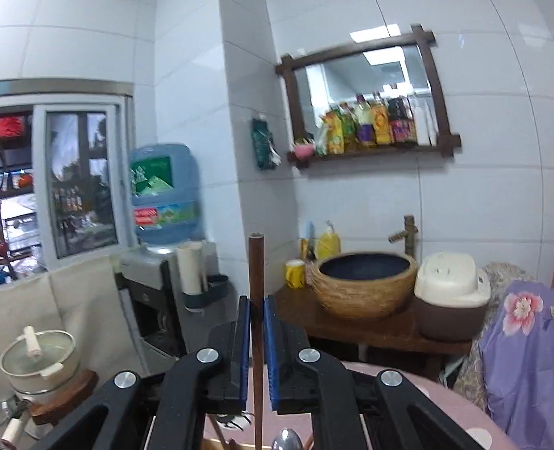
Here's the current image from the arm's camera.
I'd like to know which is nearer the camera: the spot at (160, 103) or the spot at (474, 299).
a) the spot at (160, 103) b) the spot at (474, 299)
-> b)
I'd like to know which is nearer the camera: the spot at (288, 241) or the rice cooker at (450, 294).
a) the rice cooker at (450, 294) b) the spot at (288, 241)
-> a)
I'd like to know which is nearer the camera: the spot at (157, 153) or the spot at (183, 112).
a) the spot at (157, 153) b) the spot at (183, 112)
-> a)
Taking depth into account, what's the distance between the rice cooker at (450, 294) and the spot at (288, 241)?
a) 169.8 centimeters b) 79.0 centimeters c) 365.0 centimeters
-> b)
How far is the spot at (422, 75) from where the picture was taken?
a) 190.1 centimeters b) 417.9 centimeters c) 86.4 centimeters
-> c)
